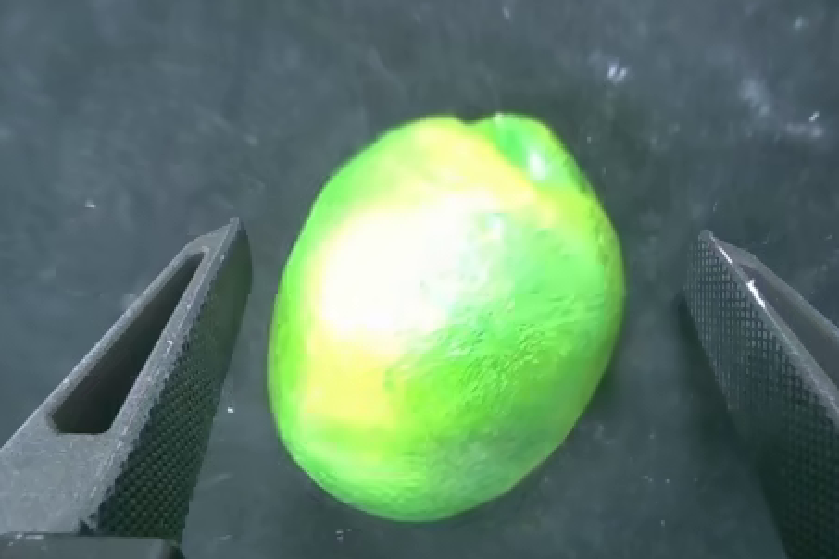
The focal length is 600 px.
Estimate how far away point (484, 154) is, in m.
0.093
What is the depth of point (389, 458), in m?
0.094
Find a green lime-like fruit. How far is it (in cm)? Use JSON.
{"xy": [449, 308], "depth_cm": 8.5}
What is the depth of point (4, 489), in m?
0.071
